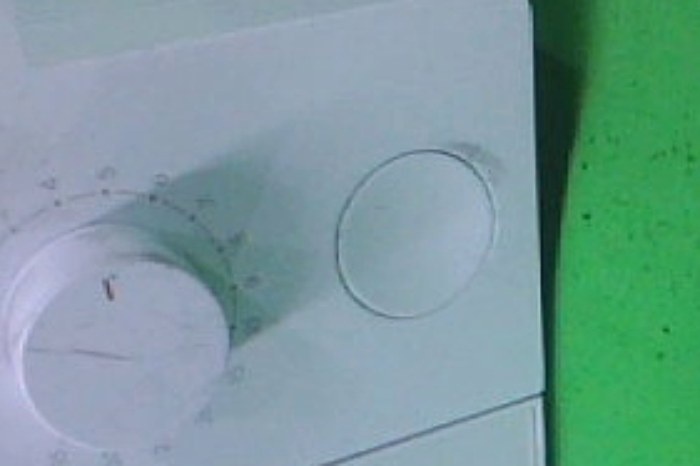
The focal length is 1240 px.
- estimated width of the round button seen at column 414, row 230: 0.035 m
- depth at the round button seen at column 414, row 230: 0.245 m
